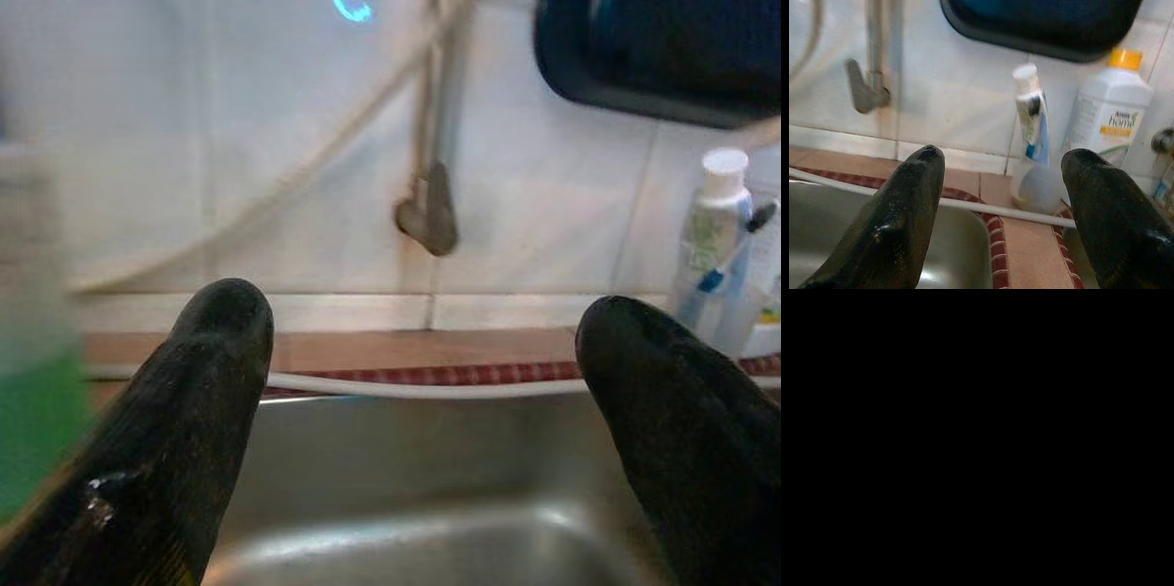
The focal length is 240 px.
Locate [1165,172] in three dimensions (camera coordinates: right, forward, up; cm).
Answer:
(32.2, 41.7, -5.6)

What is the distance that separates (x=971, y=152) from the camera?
0.422 meters

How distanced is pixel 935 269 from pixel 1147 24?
488mm

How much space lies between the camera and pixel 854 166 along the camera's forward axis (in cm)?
38.7

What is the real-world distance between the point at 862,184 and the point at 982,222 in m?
0.181

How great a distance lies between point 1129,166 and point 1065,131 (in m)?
0.138

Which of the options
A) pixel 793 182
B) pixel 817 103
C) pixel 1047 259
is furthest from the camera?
pixel 817 103

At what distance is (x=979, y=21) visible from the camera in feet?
1.052

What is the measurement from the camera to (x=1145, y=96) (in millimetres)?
311

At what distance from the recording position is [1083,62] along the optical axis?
36.1 cm

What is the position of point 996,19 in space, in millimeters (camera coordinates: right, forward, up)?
(21, 317, 159)

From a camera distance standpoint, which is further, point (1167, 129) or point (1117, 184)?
point (1167, 129)

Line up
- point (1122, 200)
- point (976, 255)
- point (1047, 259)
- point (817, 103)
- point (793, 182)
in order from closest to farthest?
point (1122, 200)
point (1047, 259)
point (976, 255)
point (793, 182)
point (817, 103)

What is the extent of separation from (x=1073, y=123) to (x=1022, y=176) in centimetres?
12.6

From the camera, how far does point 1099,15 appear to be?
0.310 m

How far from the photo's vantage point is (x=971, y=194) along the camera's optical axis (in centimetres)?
36.4

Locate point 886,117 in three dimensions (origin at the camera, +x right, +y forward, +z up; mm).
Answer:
(-156, 400, 38)

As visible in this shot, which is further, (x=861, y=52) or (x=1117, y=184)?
(x=861, y=52)

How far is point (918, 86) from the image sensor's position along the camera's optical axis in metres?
0.384

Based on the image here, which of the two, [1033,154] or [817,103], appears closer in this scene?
[1033,154]

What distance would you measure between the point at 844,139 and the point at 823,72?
109 mm

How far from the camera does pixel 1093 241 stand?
7.6 centimetres

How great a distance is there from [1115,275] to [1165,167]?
45.5 centimetres
